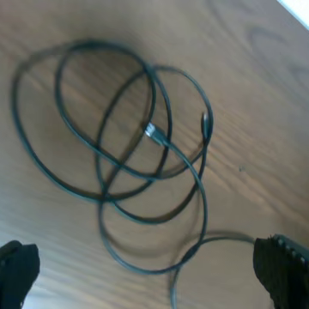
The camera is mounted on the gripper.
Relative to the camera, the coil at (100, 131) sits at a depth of 0.305 m.
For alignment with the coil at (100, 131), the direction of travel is left.
